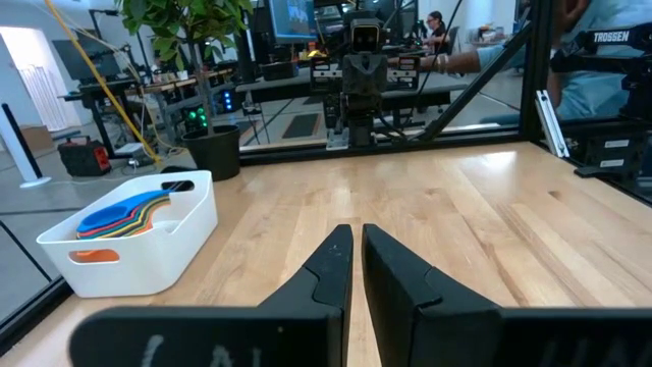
To centre the basket @ column 148, row 258 in the photo, should the basket @ column 148, row 258 be slid right or left, as seen from the camera?

Right.

Relative to the black pot @ column 214, row 149, is steering to the right a move toward or away from it?

Away from.

